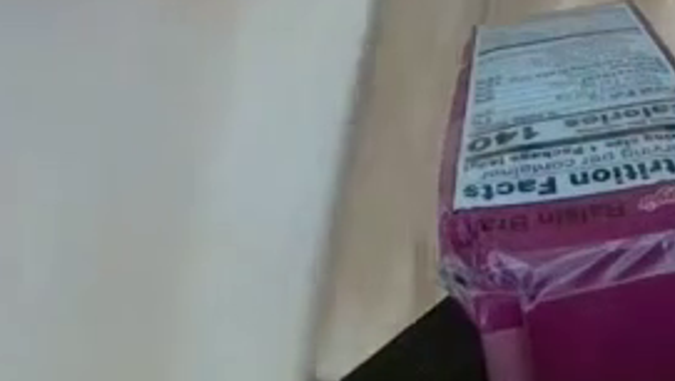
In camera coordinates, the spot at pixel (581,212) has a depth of 83 millimeters.
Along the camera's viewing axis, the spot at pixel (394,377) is 77 millimeters out.
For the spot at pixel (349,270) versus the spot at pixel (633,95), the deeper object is the spot at pixel (349,270).
